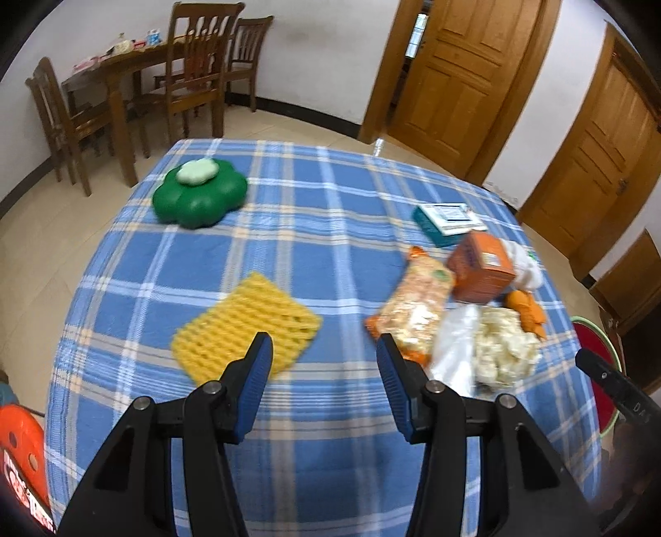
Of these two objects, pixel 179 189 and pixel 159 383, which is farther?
pixel 179 189

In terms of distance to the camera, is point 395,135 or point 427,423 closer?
point 427,423

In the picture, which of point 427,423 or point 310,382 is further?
point 310,382

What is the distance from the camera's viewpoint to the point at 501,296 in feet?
0.733

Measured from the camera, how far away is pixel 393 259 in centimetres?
22.2

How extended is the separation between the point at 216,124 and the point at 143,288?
1.542 meters

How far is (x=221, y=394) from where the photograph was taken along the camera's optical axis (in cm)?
7.0

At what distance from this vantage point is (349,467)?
0.115 metres

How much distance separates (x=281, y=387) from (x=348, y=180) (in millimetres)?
241

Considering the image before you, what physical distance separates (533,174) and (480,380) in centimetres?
187.2

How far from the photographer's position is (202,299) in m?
0.162

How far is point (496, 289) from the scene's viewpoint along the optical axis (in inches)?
7.45

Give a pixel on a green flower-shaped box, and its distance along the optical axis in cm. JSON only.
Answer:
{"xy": [200, 198], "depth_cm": 18.9}

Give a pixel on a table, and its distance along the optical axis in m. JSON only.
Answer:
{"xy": [331, 475], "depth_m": 0.110}

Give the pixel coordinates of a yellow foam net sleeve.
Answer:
(244, 322)

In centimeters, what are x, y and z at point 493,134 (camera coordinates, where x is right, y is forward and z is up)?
(115.4, 128.6, 95.9)

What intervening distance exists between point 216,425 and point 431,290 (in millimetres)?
166

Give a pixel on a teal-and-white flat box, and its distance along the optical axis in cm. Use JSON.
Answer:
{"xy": [444, 221], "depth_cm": 24.7}

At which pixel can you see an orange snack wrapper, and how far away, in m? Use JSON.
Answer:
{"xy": [417, 306], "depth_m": 0.170}

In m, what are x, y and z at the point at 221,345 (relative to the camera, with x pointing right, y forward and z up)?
(-0.061, 0.133, -0.041)

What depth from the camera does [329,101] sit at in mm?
1628

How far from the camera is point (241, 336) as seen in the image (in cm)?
14.0
